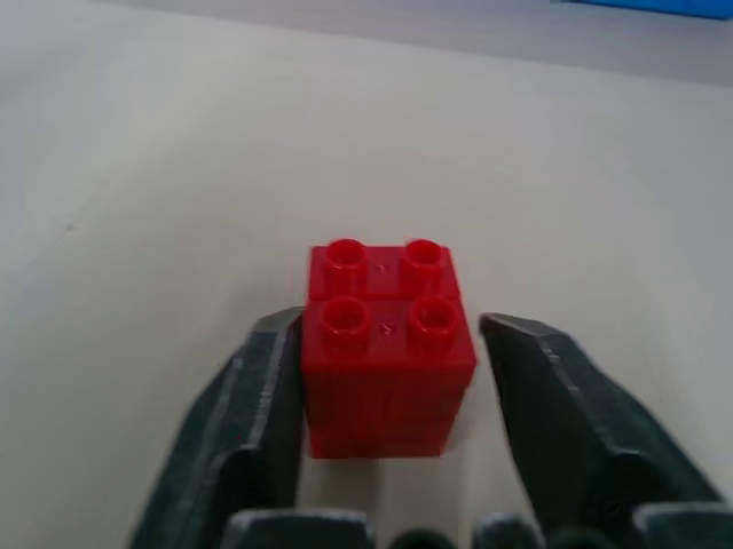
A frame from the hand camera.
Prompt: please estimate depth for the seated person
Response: I can't tell, because I don't see any seated person.

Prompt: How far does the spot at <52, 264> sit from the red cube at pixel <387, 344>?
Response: Roughly 4.7 inches.

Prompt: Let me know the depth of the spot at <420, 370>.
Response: Roughly 3.2 inches.

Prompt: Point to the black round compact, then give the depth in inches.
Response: I can't see the black round compact here.

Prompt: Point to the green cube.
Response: I'd need a view that shows the green cube, and this one doesn't.

